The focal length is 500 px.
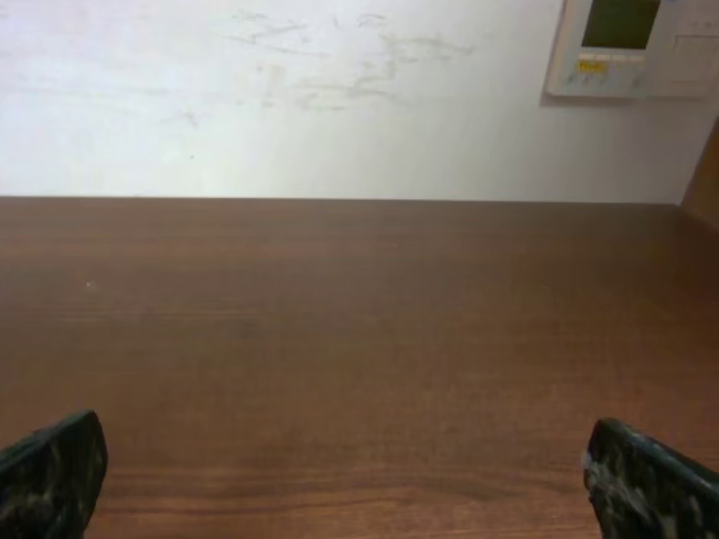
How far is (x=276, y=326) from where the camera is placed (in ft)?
1.31

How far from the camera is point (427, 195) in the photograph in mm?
643

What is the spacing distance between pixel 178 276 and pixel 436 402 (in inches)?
10.31

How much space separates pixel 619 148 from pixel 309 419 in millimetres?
550

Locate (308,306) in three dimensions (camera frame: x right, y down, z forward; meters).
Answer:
(-0.044, 0.032, 0.426)

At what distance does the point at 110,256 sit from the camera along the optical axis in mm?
475

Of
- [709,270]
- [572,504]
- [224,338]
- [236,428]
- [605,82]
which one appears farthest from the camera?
[605,82]

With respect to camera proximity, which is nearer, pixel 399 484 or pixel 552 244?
pixel 399 484

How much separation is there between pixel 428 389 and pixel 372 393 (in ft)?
0.13

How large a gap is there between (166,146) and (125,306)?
240 millimetres

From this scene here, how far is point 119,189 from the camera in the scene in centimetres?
58.7

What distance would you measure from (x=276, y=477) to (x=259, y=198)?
40.2 cm

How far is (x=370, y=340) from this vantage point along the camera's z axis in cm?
39.4

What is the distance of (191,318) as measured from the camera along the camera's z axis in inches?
15.70

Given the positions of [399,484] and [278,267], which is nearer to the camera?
[399,484]

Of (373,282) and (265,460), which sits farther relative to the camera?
(373,282)

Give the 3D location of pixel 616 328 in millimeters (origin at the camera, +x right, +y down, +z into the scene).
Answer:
(222, 51, 431)

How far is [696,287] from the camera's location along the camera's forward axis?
502mm

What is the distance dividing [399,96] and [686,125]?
1.234 ft

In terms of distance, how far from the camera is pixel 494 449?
12.13 inches

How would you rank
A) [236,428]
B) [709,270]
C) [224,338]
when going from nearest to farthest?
[236,428], [224,338], [709,270]

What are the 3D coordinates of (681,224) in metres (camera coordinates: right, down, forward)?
(0.413, -0.058, 0.639)

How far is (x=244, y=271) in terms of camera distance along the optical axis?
0.47 metres
